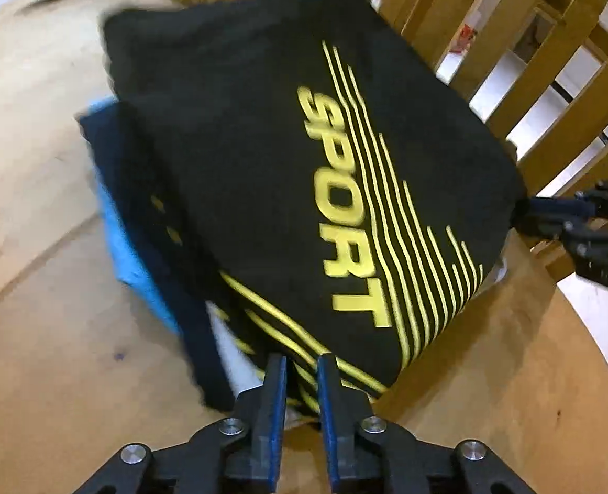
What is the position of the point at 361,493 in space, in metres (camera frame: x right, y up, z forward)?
(0.013, -0.056, 0.057)

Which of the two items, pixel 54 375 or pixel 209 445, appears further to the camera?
pixel 54 375

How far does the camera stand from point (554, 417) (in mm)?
215

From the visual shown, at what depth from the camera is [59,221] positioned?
0.199m

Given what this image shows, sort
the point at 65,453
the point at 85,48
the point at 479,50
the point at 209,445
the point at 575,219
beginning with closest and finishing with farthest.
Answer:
the point at 209,445 < the point at 575,219 < the point at 65,453 < the point at 479,50 < the point at 85,48

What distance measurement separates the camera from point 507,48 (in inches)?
8.73

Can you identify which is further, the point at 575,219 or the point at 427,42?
the point at 427,42

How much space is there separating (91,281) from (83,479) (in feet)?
0.434

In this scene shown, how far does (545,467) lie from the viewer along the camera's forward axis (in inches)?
7.30

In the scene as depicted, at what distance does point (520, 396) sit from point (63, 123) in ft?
1.688

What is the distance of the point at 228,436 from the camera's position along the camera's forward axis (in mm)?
66

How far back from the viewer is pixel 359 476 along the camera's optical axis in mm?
57

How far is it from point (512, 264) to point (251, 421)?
324 millimetres

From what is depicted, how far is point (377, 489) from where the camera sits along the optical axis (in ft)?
0.186

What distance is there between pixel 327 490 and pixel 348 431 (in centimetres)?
13.2

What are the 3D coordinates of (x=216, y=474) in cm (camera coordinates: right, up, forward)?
(-1.8, -4.6, 5.3)

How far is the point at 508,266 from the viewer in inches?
11.40

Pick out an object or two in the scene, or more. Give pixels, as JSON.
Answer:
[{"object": "black shirt", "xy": [306, 175]}, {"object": "counter", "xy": [18, 238]}]
